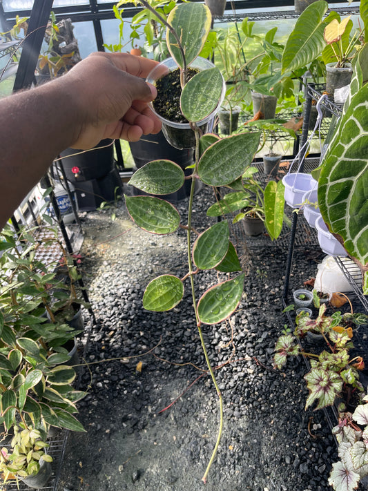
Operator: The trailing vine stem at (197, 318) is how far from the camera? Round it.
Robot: 0.68 m
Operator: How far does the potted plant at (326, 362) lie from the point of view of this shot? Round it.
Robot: 1.09 m
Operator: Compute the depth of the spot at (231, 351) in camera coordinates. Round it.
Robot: 1.30 m
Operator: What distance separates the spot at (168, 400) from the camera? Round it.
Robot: 1.19 m
